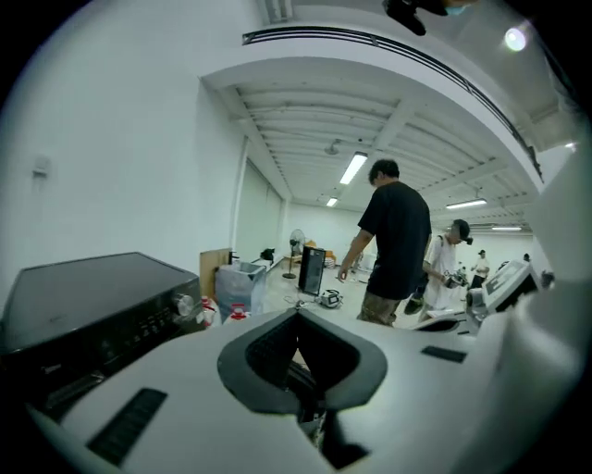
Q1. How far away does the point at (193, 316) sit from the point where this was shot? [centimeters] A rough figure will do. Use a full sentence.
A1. The point at (193, 316) is at a depth of 39 centimeters.

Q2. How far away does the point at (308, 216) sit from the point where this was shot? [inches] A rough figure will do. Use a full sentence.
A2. Along the camera's viewing axis, the point at (308, 216) is 230 inches out.

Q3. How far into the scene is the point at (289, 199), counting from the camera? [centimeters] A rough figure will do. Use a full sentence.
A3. The camera sees the point at (289, 199) at a depth of 568 centimeters.

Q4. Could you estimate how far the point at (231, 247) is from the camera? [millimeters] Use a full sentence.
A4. Looking through the camera, the point at (231, 247) is about 1952 millimeters away.

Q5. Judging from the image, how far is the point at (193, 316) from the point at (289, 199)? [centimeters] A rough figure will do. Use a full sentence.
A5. In the real scene, the point at (193, 316) and the point at (289, 199) are separated by 564 centimeters, point to point.

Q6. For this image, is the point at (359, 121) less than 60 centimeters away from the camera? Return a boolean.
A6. False

